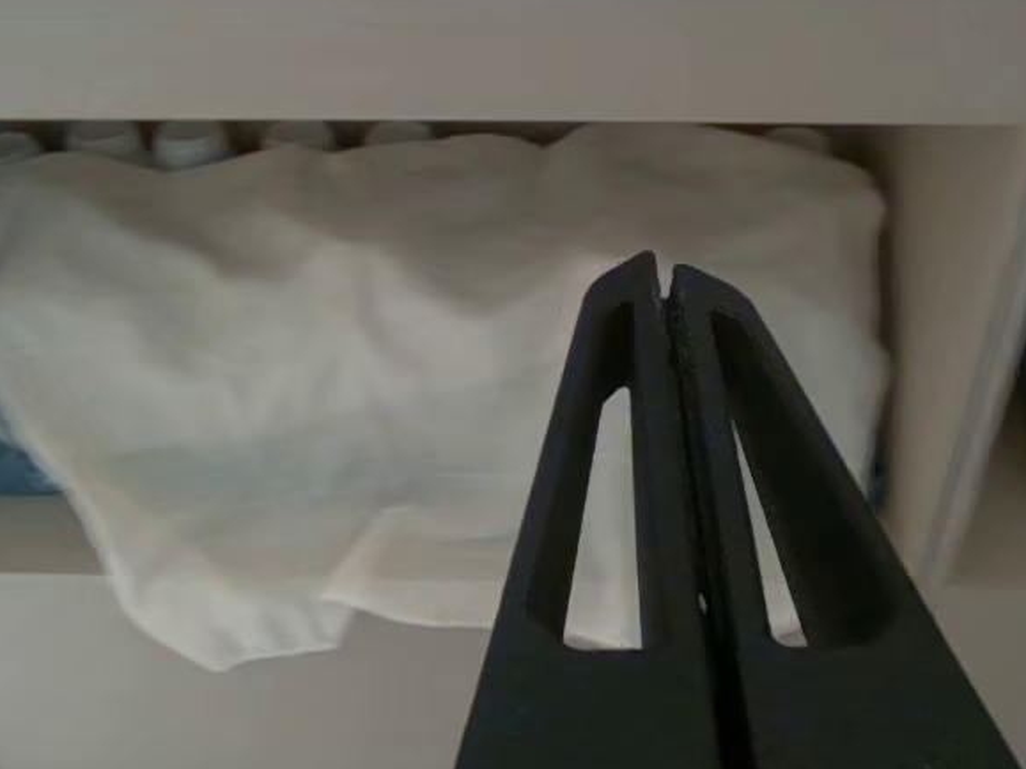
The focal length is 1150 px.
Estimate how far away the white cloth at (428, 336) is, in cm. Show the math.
Real span ≈ 38.1 cm
Opposite edges: (419, 144), (443, 623)
Span in the image = √((443 − 419)² + (623 − 144)²) = 480 px
Distance = focal length × real span / span in the image = 1150 × 38.1 / 480 = 91.3 cm
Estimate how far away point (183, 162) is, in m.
0.970
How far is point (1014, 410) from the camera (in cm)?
101.1
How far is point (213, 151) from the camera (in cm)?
97.9
